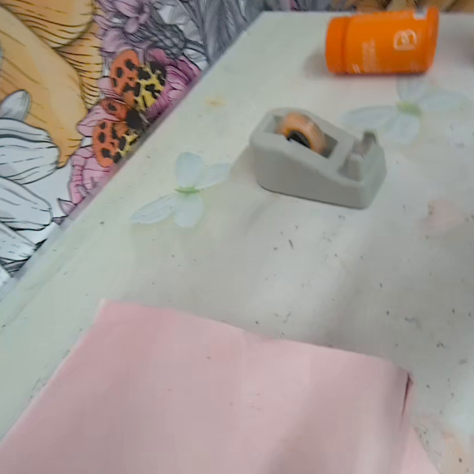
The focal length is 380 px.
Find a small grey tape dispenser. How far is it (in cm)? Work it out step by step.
Position in the image: (310, 160)
Endpoints: (250, 143), (385, 170)
Size in pixels = sqrt((385 - 250)^2 + (170 - 143)^2) = 138 px
True size ≈ 12.2 cm
Depth = focal length * true size / size in pixels = 380 * 12.2 / 138 = 33.6 cm
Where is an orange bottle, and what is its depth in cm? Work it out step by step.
Position in the image: (382, 41)
Endpoints: (326, 41), (436, 40)
Size in pixels = sqrt((436 - 326)^2 + (41 - 40)^2) = 110 px
True size ≈ 11.1 cm
Depth = focal length * true size / size in pixels = 380 * 11.1 / 110 = 38.3 cm
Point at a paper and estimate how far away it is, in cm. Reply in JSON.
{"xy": [239, 433], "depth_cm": 18.2}
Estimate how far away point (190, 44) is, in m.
0.546
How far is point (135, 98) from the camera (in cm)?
50.2
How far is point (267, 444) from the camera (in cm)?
17.6
